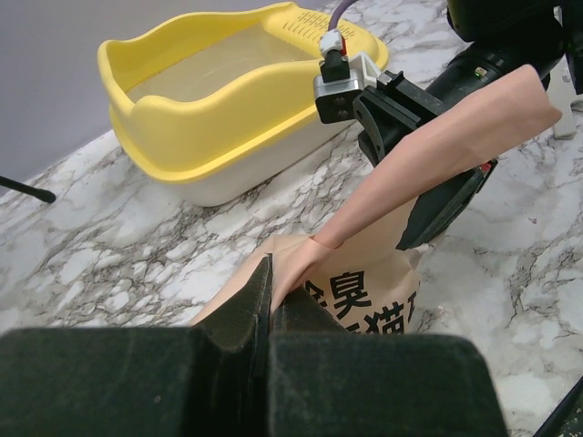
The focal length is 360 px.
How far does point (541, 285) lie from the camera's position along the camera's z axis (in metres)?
0.333

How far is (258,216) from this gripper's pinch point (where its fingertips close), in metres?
0.306

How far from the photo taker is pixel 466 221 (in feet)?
1.274

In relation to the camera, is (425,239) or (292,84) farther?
(292,84)

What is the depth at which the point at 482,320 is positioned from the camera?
0.325 m

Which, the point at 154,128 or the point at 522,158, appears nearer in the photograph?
the point at 154,128

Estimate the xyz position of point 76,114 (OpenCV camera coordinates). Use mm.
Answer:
(-372, -186, 603)

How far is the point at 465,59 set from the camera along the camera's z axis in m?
0.252

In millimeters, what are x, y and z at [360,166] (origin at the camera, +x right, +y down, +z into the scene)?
(87, -74, 466)

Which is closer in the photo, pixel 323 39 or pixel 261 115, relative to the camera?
pixel 323 39

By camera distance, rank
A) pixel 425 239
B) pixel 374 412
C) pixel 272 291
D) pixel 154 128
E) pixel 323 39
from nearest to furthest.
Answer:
pixel 374 412 < pixel 272 291 < pixel 425 239 < pixel 323 39 < pixel 154 128

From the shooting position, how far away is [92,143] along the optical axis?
2.052ft

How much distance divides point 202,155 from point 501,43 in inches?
11.31

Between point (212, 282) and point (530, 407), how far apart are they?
31.8 centimetres

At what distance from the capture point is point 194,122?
0.365m

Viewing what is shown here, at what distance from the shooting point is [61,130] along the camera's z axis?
1.978ft

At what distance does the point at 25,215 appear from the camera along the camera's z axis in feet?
1.789

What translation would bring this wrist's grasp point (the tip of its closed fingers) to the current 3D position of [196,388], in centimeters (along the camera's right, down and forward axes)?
(-0.5, 0.0, -10.9)

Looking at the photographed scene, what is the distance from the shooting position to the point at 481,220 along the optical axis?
38.5 cm

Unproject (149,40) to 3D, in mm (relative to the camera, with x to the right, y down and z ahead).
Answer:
(-205, -260, 503)

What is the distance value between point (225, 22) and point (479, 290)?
0.518 meters

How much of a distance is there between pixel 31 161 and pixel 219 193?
0.396 meters

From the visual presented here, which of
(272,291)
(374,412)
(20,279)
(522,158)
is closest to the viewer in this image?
(374,412)

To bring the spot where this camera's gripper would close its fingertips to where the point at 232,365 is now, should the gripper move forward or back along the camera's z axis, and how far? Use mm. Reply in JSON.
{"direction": "back", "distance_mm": 103}

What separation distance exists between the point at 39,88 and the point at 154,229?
0.316 meters

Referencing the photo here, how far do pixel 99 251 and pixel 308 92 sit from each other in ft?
1.109

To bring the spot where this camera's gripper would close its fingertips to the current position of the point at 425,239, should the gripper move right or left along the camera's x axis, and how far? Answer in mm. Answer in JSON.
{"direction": "right", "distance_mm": 90}
